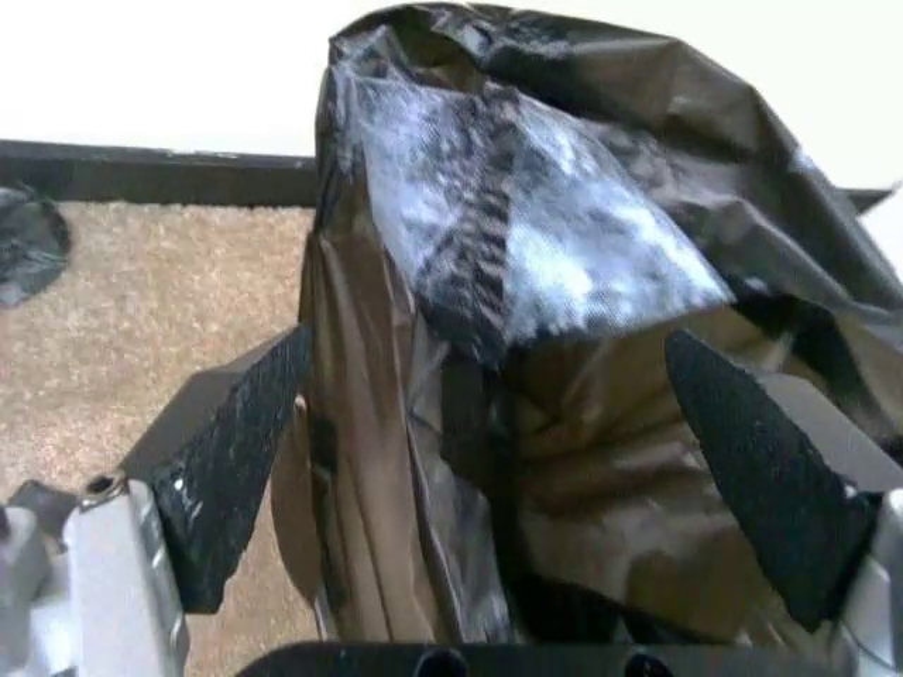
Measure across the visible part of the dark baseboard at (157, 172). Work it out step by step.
Actual size ≈ 4.2 cm
Edges: (156, 202), (159, 151)
Apparent size = √((159 − 156)² + (202 − 151)²) = 51 px
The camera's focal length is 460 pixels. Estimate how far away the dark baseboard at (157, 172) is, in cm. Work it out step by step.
Depth = focal length × actual size ÷ apparent size = 460 × 4.2 ÷ 51 = 37.9 cm
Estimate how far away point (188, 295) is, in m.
0.402
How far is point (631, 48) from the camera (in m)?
0.164
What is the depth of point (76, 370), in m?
0.357
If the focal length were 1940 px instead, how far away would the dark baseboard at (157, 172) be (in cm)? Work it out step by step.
Depth = focal length × actual size ÷ apparent size = 1940 × 4.2 ÷ 51 = 159.8 cm
